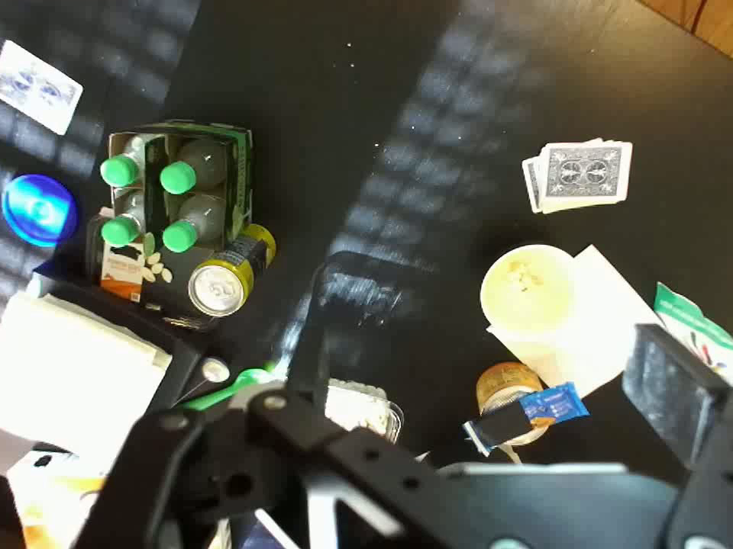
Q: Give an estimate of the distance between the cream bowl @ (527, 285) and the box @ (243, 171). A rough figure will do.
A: 14 inches
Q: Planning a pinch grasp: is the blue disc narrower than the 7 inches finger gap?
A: Yep
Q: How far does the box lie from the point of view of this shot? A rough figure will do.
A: 24 inches
